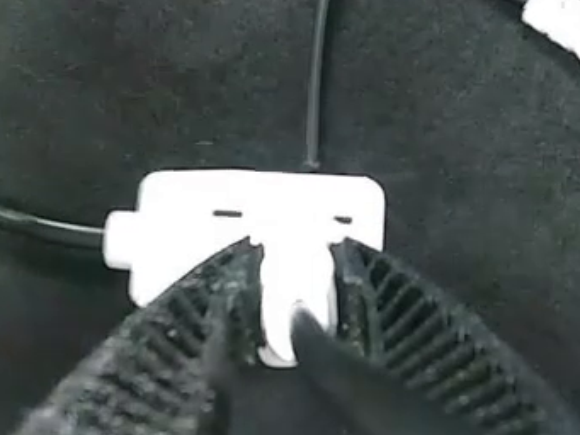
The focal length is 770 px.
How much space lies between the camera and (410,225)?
172 millimetres

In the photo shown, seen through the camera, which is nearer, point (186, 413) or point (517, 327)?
point (186, 413)

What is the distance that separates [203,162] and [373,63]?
4.6 centimetres

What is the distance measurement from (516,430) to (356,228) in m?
0.06

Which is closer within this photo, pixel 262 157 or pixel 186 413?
pixel 186 413

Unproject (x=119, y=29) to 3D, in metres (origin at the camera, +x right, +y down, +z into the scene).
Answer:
(-0.040, -0.045, 0.185)

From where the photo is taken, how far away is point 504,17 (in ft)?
0.58

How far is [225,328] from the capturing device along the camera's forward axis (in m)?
0.11

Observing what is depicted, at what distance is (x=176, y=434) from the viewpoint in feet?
0.30

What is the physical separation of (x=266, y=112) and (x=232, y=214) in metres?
0.04

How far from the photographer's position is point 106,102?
0.18 m

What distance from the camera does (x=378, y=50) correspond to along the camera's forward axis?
0.584ft

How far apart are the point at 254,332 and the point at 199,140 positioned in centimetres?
6.7

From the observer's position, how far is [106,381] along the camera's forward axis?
0.333 ft

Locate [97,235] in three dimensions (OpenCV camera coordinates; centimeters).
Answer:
(-4.3, 0.4, 17.9)

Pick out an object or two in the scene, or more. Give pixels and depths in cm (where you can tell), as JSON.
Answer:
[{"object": "socket", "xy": [247, 213], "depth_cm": 15.1}, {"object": "white plug", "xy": [281, 322]}]

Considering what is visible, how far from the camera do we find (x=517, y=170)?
0.562ft
